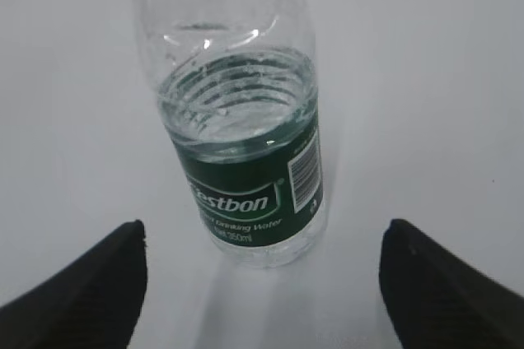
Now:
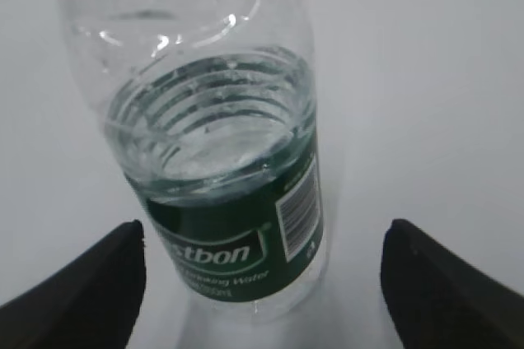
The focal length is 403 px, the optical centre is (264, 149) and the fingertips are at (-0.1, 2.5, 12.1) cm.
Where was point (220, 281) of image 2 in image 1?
[243, 227]
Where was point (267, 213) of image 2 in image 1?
[281, 169]
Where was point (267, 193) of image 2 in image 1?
[282, 154]
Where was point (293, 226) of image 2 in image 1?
[300, 184]
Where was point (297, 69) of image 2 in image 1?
[302, 64]
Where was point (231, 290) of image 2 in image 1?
[251, 236]
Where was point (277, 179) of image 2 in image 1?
[288, 143]
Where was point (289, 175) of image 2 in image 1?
[298, 141]
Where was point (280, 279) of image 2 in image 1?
[290, 227]
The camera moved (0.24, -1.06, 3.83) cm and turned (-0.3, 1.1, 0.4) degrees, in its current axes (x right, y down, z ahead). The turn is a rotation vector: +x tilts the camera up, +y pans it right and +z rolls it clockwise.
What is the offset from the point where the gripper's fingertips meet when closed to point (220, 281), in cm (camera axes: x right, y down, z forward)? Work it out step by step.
Same point in image 1: (243, 227)
Lens distortion: small
With the camera's turn undone = (243, 227) rotated by (0.3, -1.1, -0.4) degrees = (236, 225)
Disparity in y = 225 - 281 = -56 px
Pixels from centre = 225 - 149 = 76 px
Depth = (focal length * move down - pixels from centre * move ahead) / disparity = (403 * (-1.06) - 76 * 3.83) / (-56) = (-427.18 - 291.08) / (-56) = -718.26 / (-56) = 12.8 cm
Right of the camera = (x - centre x) * depth / focal length = (220 - 264) * 12.8 / 403 = -1.4 cm
Down from the camera = (y - centre y) * depth / focal length = (281 - 149) * 12.8 / 403 = 4.2 cm
From the fingertips = (right, down, depth) - fingertips = (-1.4, 4.2, 12.8) - (-0.1, 2.5, 12.1) = (-1.3, 1.7, 0.7) cm
Would closing now pinch that exact spot? maybe
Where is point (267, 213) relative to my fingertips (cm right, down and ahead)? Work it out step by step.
Same point in image 1: (281, 169)
Lens distortion: small
With the camera's turn undone = (281, 169) rotated by (0.3, -1.1, -0.4) degrees = (273, 167)
Disparity in y = 167 - 213 = -46 px
Pixels from centre = 167 - 149 = 18 px
Depth = (focal length * move down - pixels from centre * move ahead) / disparity = (403 * (-1.06) - 18 * 3.83) / (-46) = (-427.18 - 68.94) / (-46) = -496.12 / (-46) = 10.8 cm
Right of the camera = (x - centre x) * depth / focal length = (267 - 264) * 10.8 / 403 = 0.1 cm
Down from the camera = (y - centre y) * depth / focal length = (213 - 149) * 10.8 / 403 = 1.7 cm
From the fingertips = (right, down, depth) - fingertips = (0.1, 1.7, 10.8) - (-0.1, 2.5, 12.1) = (0.2, -0.8, -1.3) cm
Would closing now pinch that exact spot? maybe
